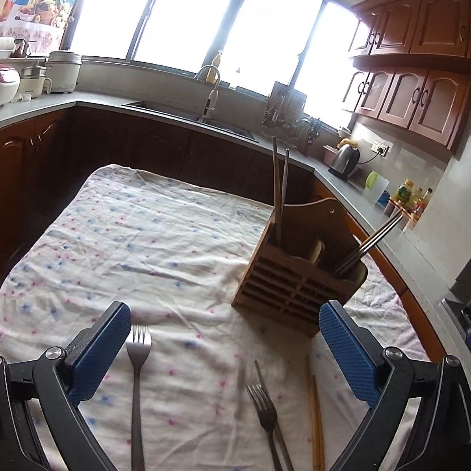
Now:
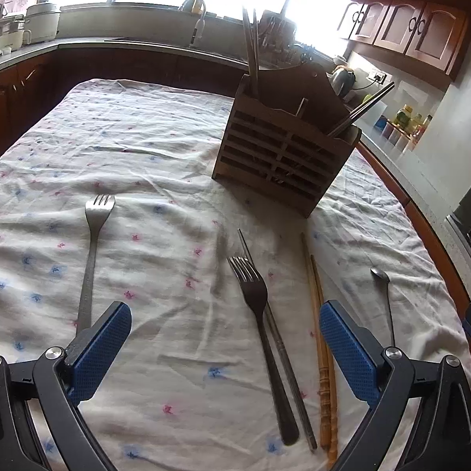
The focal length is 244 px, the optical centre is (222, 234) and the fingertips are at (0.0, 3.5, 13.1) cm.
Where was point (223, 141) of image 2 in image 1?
[245, 278]
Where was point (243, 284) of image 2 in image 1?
[259, 410]
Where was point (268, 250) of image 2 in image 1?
[278, 376]
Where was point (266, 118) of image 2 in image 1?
[285, 264]
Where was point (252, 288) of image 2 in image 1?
[266, 413]
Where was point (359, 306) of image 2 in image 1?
[350, 412]
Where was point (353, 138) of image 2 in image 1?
[359, 278]
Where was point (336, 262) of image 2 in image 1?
[333, 377]
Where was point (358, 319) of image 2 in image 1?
[347, 422]
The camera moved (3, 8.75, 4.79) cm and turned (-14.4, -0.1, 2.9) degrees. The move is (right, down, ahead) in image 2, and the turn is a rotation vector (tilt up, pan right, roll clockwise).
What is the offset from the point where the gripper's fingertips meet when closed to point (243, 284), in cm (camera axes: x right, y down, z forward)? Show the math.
In image 1: (259, 410)
Lens distortion: too large to triangulate
Depth ≈ 20.5 cm
Right of the camera = (x − centre x) × depth ÷ focal length = (243 − 222) × 20.5 ÷ 244 = 1.8 cm
Down from the camera = (y − centre y) × depth ÷ focal length = (284 − 234) × 20.5 ÷ 244 = 4.2 cm
Offset = (right, down, depth) − fingertips = (1.8, 4.2, 20.5) − (0.0, 3.5, 13.1) = (1.8, 0.7, 7.4) cm
Between the fingers? no
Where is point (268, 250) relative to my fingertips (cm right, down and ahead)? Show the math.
In image 1: (278, 376)
Lens distortion: too large to triangulate
Depth ≈ 25.0 cm
Right of the camera = (x − centre x) × depth ÷ focal length = (268 − 222) × 25.0 ÷ 244 = 4.7 cm
Down from the camera = (y − centre y) × depth ÷ focal length = (250 − 234) × 25.0 ÷ 244 = 1.6 cm
Offset = (right, down, depth) − fingertips = (4.7, 1.6, 25.0) − (0.0, 3.5, 13.1) = (4.7, -1.9, 11.9) cm
Between the fingers? no
